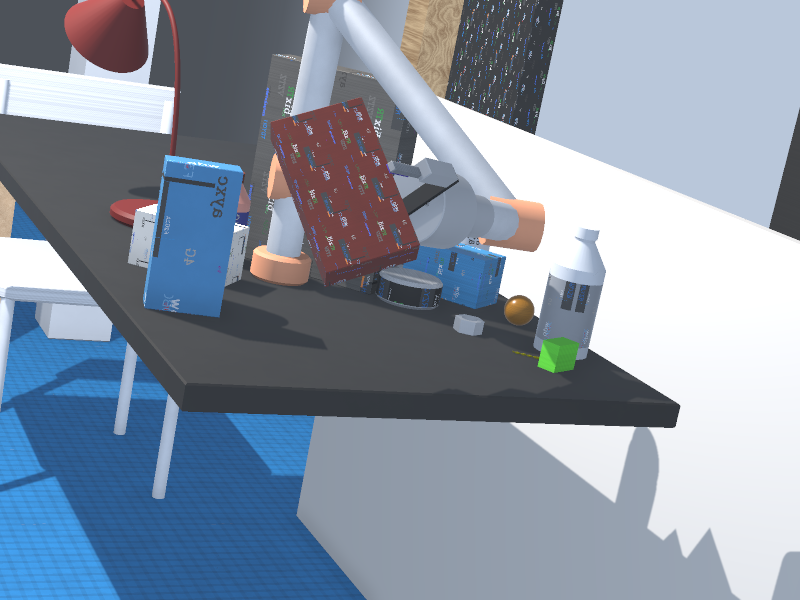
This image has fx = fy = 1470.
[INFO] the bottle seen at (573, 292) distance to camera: 1.78 m
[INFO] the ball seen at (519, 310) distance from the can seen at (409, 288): 0.15 m
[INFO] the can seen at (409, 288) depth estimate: 1.88 m
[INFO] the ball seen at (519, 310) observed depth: 1.89 m
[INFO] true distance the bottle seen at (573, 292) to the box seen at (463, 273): 0.22 m
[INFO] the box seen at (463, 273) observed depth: 1.96 m
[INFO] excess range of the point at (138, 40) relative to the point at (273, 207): 0.30 m
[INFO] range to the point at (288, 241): 1.88 m
